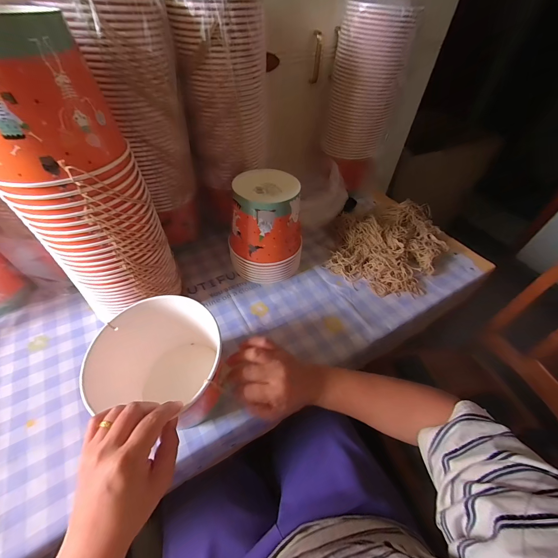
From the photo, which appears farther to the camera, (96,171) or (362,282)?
(362,282)

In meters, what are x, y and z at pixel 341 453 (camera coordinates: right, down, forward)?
(0.114, 0.322, 0.492)

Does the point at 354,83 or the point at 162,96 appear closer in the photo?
the point at 162,96

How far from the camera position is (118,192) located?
1.155 feet

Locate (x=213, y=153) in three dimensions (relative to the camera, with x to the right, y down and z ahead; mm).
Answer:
(-136, -260, 553)

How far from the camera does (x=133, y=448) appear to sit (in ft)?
0.76

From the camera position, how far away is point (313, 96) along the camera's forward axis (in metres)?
0.71

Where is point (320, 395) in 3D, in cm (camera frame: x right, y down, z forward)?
(5.8, 16.3, 37.5)

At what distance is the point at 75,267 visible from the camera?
41.4 cm

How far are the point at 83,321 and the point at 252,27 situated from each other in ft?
1.97

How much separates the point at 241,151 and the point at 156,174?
0.17 meters

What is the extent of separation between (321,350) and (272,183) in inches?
13.36

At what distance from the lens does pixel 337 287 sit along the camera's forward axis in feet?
1.97

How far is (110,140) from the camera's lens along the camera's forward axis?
33.8 centimetres

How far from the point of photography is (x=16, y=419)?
1.312 feet

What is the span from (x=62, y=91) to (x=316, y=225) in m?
0.56

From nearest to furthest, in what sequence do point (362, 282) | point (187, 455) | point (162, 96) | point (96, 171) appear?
point (96, 171), point (187, 455), point (162, 96), point (362, 282)

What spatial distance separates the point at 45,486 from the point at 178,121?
0.58 m

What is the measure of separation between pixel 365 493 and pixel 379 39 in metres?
0.85

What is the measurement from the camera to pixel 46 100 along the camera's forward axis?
0.874ft

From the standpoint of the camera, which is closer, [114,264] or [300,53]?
[114,264]

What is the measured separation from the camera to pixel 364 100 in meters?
0.64

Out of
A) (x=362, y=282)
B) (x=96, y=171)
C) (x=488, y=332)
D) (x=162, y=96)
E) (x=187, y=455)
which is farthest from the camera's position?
(x=488, y=332)
